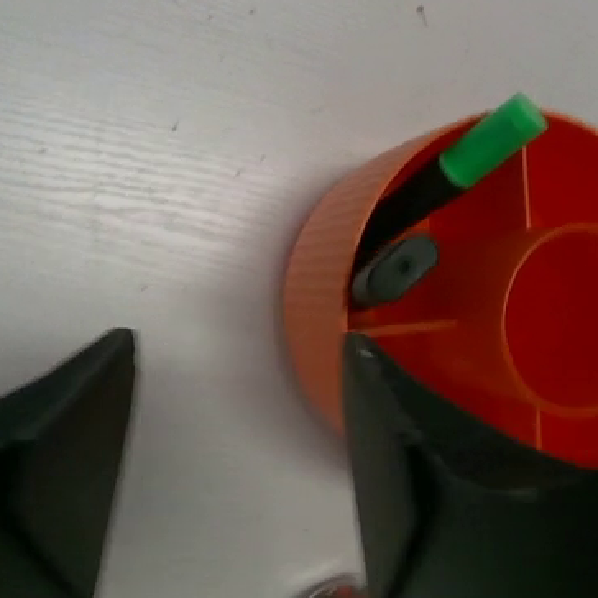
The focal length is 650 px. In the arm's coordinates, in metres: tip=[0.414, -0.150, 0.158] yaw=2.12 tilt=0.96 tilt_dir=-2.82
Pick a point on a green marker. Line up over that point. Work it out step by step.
Green marker: pixel (515, 122)
Spot straight below the gripper: (147, 321)
Offset right in the image: about 0.102 m
Offset up in the image: about 0.070 m
Image right, in the arm's axes = (cos(yaw), sin(yaw)) = (cos(2.12), sin(2.12)) = (-0.522, 0.853)
Image up, in the arm's axes = (-sin(yaw), cos(yaw)) = (-0.853, -0.522)
Move = offset right * image right + offset up * image up = 0.102 * (-0.522, 0.853) + 0.070 * (-0.853, -0.522) = (-0.113, 0.050) m
Goal = tip + move = (0.414, -0.150) + (-0.113, 0.050) = (0.301, -0.100) m
Distance to move = sqrt((-0.113)^2 + 0.050^2) = 0.124 m
Already lined up (within 0.02 m)? 0.124 >= 0.02, so no
